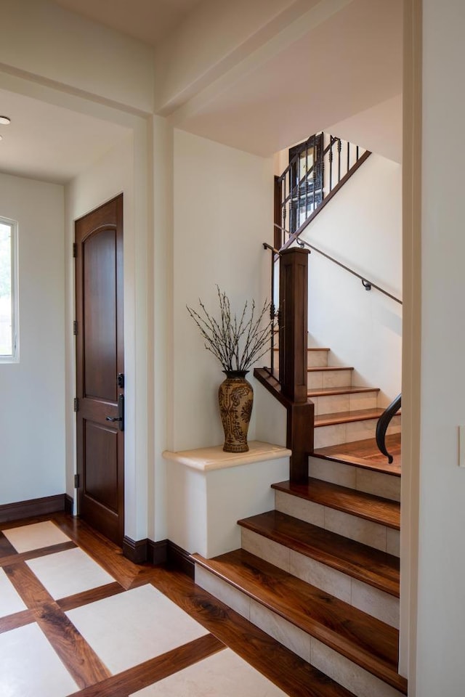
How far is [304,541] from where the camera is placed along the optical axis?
246cm

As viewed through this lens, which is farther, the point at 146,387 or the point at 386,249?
the point at 386,249

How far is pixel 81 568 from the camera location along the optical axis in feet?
9.43

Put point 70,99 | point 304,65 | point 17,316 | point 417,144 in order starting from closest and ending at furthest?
1. point 417,144
2. point 304,65
3. point 70,99
4. point 17,316

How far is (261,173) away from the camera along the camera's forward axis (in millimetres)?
3326

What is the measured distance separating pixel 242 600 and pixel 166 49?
309 cm

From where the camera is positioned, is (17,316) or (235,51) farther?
(17,316)

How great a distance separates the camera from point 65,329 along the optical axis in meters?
3.94

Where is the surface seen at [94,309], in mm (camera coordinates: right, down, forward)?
(-1022, -287, 3492)

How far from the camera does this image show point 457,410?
139 centimetres

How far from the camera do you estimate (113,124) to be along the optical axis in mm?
2857

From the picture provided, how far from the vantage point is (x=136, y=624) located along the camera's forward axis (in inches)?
90.2

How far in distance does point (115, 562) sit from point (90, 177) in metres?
2.69

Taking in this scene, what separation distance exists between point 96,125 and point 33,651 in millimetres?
2807

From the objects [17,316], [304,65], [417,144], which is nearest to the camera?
[417,144]

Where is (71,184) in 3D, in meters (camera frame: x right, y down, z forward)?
(-1.30, -1.33, 3.82)

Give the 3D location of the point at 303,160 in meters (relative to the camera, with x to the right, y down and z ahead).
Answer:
(0.92, -2.43, 6.13)

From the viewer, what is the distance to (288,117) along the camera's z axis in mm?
2756

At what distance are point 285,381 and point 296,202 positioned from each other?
3089 millimetres

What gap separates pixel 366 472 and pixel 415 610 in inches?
47.4

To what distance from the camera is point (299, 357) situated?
3.09 metres

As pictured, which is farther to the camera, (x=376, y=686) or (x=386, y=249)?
(x=386, y=249)

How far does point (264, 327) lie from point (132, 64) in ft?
5.97
